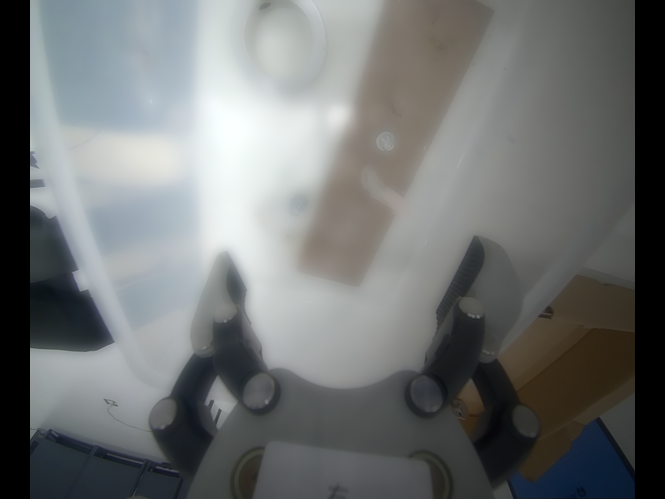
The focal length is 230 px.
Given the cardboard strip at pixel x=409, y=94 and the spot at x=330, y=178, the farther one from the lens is the spot at x=330, y=178.
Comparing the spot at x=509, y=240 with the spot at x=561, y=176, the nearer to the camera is the spot at x=561, y=176.
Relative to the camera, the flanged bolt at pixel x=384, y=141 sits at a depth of 5.9 inches.
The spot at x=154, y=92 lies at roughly 4.7 inches from the camera.
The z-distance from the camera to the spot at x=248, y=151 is 6.0 inches.
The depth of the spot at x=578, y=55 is 4.9 inches.
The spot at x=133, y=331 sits 4.6 inches from the camera.
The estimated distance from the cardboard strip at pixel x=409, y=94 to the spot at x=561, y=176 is 5.3 inches.
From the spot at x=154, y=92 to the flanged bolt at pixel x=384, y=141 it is 5.7 inches.
